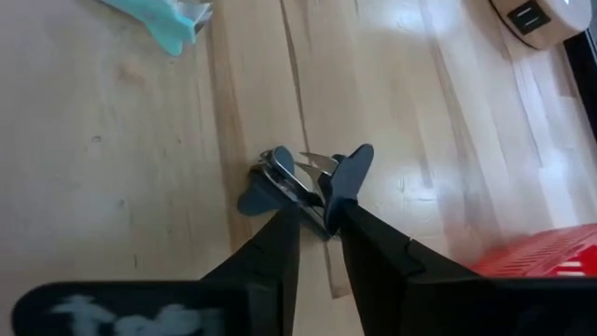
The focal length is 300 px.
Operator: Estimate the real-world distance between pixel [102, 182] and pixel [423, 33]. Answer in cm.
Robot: 22.1
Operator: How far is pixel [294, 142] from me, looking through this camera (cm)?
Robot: 15.0
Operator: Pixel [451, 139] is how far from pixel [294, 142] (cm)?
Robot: 12.2
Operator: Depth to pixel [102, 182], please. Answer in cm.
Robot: 11.0
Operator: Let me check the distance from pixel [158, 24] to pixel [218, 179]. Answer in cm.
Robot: 6.8
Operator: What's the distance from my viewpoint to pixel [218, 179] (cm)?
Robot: 12.9
